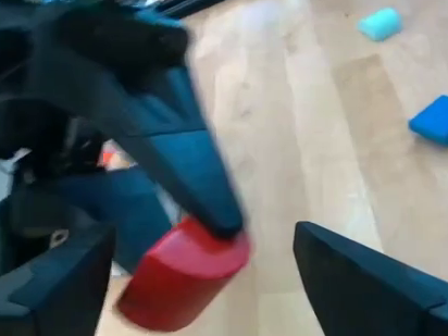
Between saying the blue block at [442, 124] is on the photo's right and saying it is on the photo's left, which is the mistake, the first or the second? the second
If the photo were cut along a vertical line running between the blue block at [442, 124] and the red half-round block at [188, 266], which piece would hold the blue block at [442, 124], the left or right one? right
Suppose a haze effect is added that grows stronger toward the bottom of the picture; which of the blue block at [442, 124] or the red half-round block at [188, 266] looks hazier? the red half-round block
